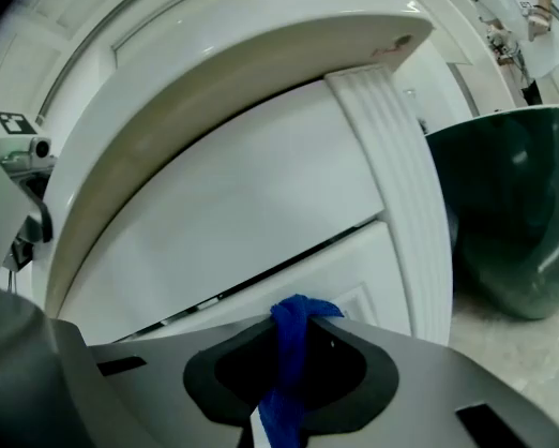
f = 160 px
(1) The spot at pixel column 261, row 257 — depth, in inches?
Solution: 3.8 in from the camera.
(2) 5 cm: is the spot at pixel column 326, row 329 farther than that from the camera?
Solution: yes
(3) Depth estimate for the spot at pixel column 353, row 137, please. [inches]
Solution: It's 3.3 in away.
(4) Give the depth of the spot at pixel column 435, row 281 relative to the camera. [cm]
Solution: That's 9.5 cm.
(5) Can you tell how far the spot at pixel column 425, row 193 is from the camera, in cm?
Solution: About 8.6 cm.
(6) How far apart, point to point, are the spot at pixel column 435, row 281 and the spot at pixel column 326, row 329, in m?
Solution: Just about 0.108 m.
